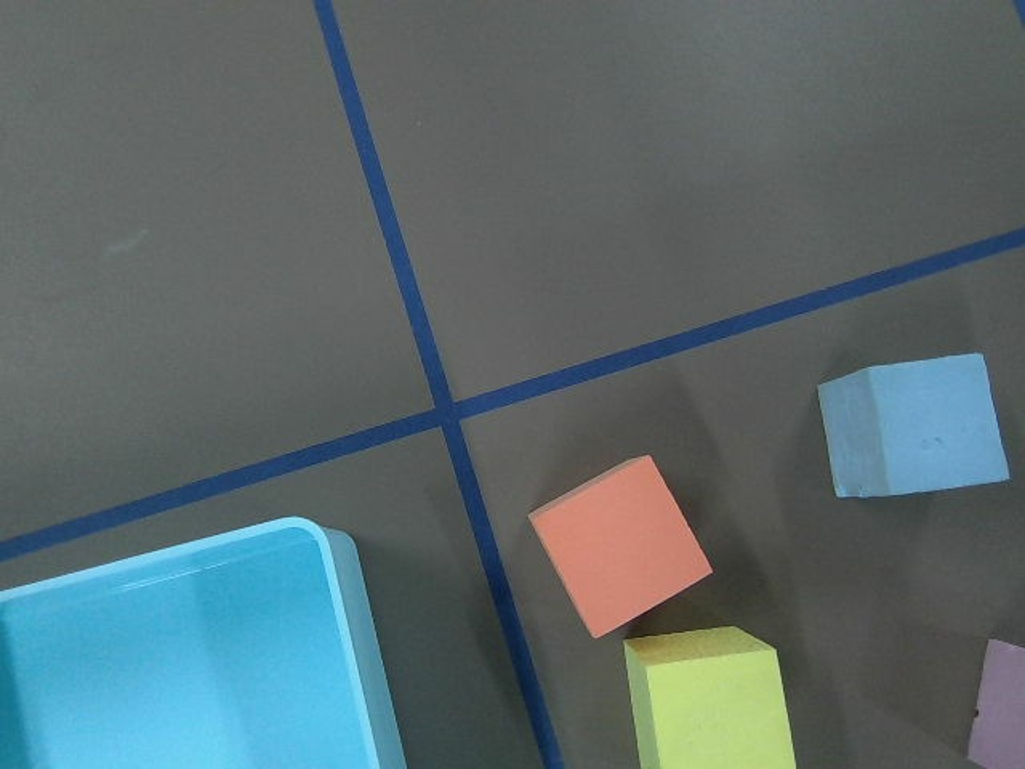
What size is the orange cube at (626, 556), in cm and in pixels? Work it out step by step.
Physical size ≈ 6.2 cm
Opposite edges: (587, 483), (652, 604)
Size in the image = √((652 - 587)² + (604 - 483)²) = 137 px
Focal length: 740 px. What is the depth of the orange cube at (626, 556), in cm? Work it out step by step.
Depth = focal length · physical size / size in the image = 740 · 6.2 / 137 = 33.5 cm
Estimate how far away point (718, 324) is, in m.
0.411
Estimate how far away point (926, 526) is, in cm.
40.1
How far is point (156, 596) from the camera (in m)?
0.383
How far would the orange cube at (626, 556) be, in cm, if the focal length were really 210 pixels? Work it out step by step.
Depth = focal length · physical size / size in the image = 210 · 6.2 / 137 = 9.5 cm
